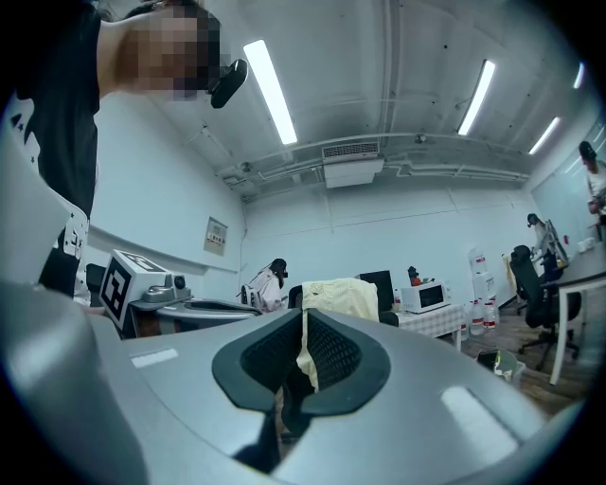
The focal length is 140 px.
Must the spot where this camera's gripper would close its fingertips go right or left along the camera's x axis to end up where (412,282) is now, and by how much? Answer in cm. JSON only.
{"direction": "right", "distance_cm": 110.1}

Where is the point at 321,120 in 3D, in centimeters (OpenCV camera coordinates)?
(25.0, -184.5, 185.2)

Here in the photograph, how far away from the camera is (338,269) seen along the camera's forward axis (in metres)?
2.278

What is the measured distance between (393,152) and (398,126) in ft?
1.675

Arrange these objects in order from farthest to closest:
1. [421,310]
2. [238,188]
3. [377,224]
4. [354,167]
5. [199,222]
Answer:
[238,188]
[377,224]
[354,167]
[199,222]
[421,310]

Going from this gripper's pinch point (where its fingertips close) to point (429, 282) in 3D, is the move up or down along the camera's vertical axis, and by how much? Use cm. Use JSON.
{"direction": "down", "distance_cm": 38.2}

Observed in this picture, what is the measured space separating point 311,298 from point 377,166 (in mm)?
2434

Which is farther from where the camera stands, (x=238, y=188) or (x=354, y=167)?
(x=238, y=188)

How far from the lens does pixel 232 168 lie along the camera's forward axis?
2.120m

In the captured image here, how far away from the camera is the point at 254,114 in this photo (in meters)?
1.551

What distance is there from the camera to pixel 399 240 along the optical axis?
2.190 m

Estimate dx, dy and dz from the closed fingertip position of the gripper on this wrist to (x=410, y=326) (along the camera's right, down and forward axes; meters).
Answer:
(0.874, 0.667, 0.811)

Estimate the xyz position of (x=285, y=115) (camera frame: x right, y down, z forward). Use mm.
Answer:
(-221, -1380, 1292)

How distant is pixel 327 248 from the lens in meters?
2.429

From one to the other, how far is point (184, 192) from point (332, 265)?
2502 millimetres

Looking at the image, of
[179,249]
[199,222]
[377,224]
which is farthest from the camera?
[377,224]

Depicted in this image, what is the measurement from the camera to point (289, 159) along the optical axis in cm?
230.5

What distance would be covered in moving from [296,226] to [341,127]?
1.907 meters

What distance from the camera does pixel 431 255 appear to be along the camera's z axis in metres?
1.973

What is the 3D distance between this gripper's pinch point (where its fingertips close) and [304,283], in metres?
0.412

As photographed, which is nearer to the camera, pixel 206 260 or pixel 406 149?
pixel 206 260

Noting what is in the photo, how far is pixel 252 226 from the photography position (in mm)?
2926

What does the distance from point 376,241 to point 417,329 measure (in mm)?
1579

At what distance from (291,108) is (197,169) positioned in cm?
168.8

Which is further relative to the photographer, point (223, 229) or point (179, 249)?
point (223, 229)

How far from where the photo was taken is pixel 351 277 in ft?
7.201

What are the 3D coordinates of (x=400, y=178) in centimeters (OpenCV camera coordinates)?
(196.7, -126.2, 253.6)
